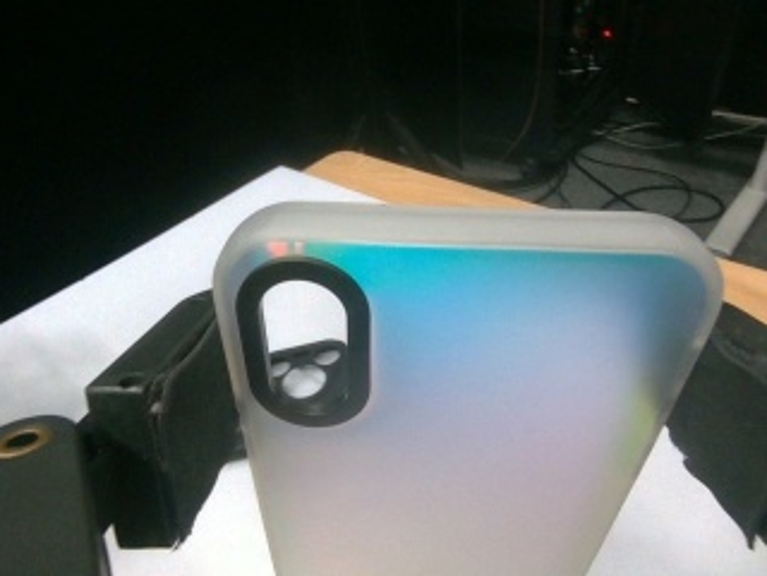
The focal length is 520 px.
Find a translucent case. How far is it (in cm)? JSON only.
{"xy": [463, 421], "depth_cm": 7.6}
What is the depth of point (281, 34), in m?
1.319
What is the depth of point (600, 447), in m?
0.080
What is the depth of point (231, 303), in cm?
6.8
